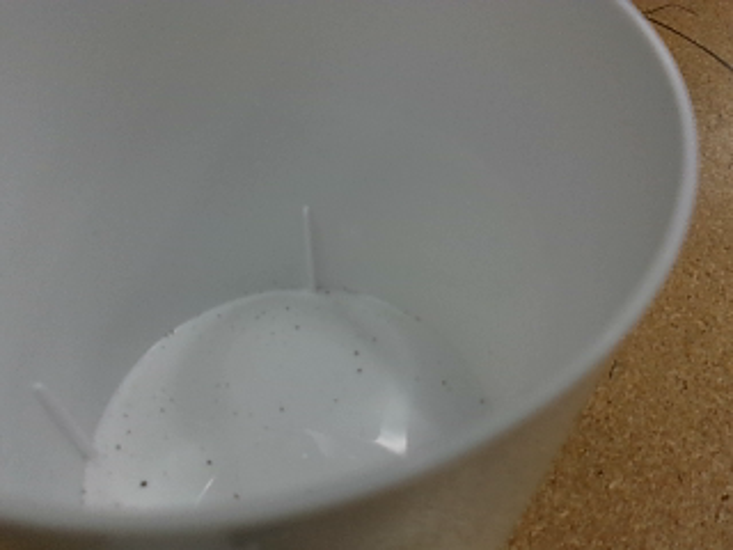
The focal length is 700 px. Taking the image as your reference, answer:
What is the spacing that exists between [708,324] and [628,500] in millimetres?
78

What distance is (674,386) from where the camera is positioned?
233 millimetres

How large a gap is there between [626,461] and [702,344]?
5.7 cm

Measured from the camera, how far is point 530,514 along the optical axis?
0.205 metres

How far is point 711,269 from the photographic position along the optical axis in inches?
10.53

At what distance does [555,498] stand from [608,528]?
0.053 ft

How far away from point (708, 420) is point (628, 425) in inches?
1.00

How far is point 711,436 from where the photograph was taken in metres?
0.220

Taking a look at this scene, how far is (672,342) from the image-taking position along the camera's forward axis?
9.65 inches

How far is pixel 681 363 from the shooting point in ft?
0.784

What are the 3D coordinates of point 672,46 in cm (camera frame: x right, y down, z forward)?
(15.6, -12.0, 37.5)

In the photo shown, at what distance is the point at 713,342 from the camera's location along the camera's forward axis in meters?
0.244

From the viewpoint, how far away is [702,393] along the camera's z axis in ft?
0.756

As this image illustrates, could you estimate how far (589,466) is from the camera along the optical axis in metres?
0.215

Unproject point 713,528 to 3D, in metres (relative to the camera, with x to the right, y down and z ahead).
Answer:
(0.095, 0.072, 0.199)

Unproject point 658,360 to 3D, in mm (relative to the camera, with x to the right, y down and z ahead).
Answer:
(95, 29, 240)
